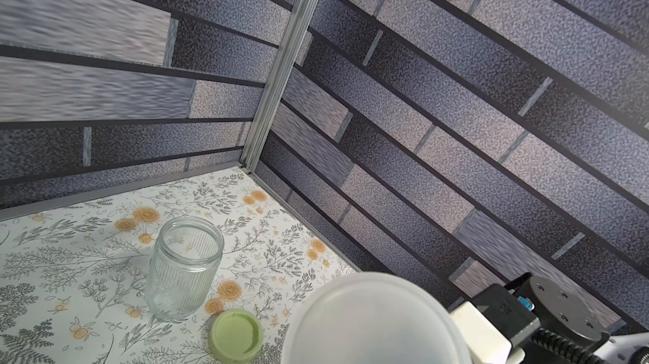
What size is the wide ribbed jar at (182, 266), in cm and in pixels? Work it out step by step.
Real span ≈ 13.9 cm
Edge pixels: (165, 320), (199, 218)
Span in pixels = √((199 - 165)² + (320 - 218)²) = 108 px
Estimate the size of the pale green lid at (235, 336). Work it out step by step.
Real span ≈ 7.8 cm
Edge pixels: (211, 327), (260, 347)
Span in pixels = √((260 - 211)² + (347 - 327)²) = 53 px
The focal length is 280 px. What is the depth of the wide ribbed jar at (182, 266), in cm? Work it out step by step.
Depth = focal length · real span / span in pixels = 280 · 13.9 / 108 = 36.0 cm
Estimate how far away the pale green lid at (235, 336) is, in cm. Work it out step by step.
Depth = focal length · real span / span in pixels = 280 · 7.8 / 53 = 41.2 cm
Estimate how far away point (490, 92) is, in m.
0.554
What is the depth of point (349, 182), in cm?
74.8
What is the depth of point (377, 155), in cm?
69.3
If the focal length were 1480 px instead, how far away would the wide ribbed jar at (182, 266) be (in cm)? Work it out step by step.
Depth = focal length · real span / span in pixels = 1480 · 13.9 / 108 = 190.5 cm
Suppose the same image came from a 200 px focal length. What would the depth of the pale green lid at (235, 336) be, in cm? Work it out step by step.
Depth = focal length · real span / span in pixels = 200 · 7.8 / 53 = 29.4 cm
